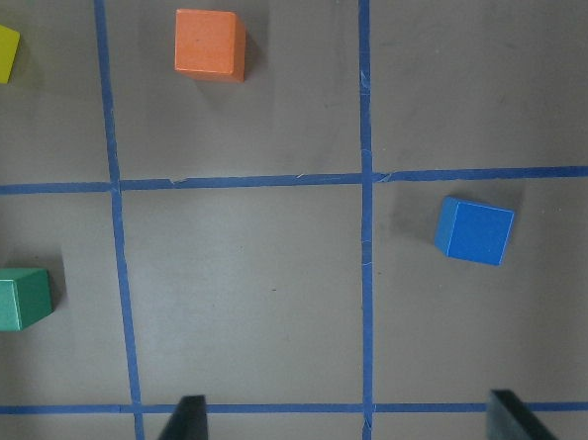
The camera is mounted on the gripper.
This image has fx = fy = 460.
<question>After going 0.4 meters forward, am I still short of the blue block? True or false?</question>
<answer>false</answer>
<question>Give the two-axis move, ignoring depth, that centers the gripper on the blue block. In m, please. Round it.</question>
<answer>0.13 meters right and 0.04 meters up</answer>
